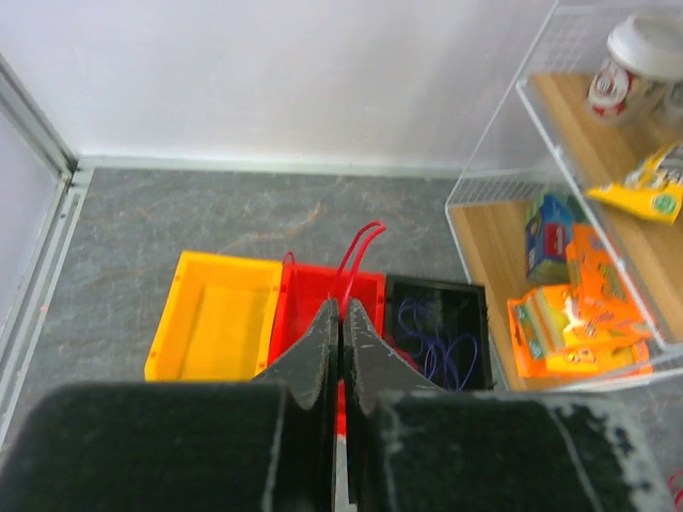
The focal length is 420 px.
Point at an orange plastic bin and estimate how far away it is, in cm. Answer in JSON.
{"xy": [215, 330], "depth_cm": 52.3}
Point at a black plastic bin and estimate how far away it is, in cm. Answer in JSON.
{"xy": [451, 308], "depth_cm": 54.5}
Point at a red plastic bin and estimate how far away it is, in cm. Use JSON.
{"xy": [306, 283], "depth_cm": 50.8}
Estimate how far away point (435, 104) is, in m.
0.586
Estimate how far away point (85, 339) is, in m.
0.507
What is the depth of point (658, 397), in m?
0.532
